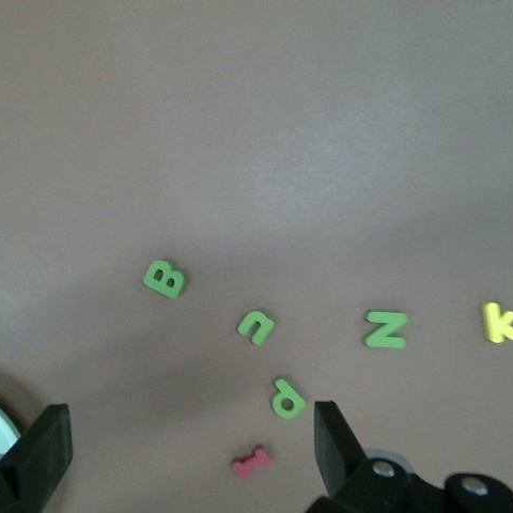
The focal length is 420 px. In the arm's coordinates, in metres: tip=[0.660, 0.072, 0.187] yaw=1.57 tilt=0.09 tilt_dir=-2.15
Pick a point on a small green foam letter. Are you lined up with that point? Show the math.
Small green foam letter: pixel (167, 280)
Where the gripper would land: (222, 313)
Gap right in the picture ≈ -0.045 m
Gap up in the picture ≈ 0.029 m
Picture right, in the arm's axes = (cos(yaw), sin(yaw)) = (cos(1.57), sin(1.57)) = (0.001, 1.000)
Picture up, in the arm's axes = (-sin(yaw), cos(yaw)) = (-1.000, 0.001)
Move = gap right * picture right + gap up * picture up = -0.045 * (0.001, 1.000) + 0.029 * (-1.000, 0.001) = (-0.029, -0.045) m
Target = tip + move = (0.660, 0.072) + (-0.029, -0.045) = (0.631, 0.027) m
Distance to move = sqrt((-0.029)^2 + (-0.045)^2) = 0.054 m
Lined up (within 0.02 m)? 0.054 >= 0.02, so no
